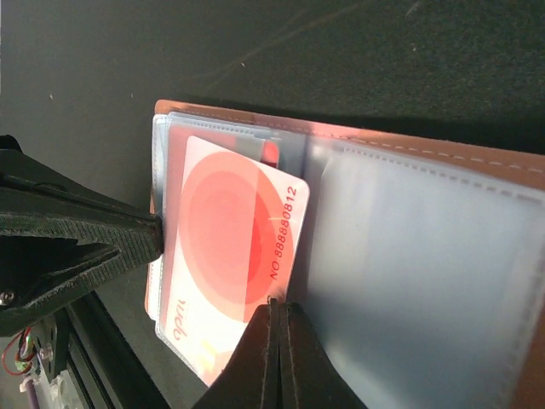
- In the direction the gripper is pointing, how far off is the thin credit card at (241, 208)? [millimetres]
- ~18 millimetres
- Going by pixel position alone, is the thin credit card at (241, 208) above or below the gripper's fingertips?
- Above
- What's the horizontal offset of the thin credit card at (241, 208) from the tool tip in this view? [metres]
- Left 0.011 metres
